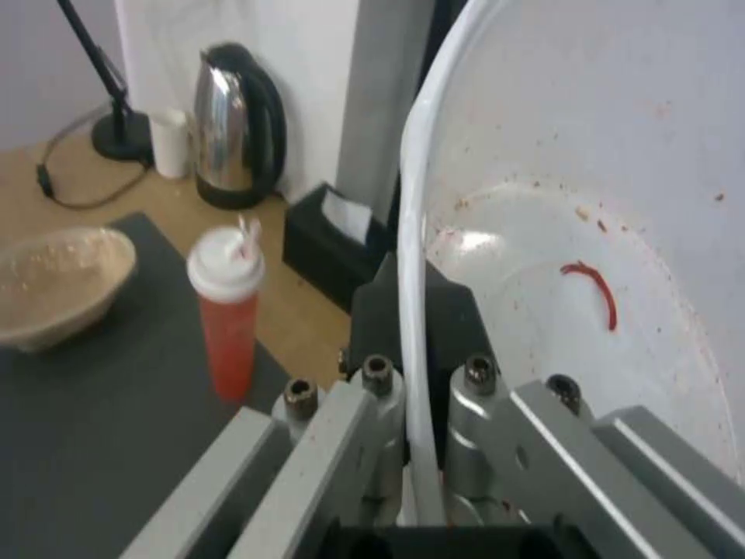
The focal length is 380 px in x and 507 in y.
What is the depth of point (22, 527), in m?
0.424
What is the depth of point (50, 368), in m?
0.537
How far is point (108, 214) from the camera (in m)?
0.754
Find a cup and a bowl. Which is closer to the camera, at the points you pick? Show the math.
Cup: pixel (169, 125), depth ≈ 78.3 cm
Bowl: pixel (63, 276), depth ≈ 57.7 cm
Comparison: 57.7 < 78.3
Closer to the camera: bowl
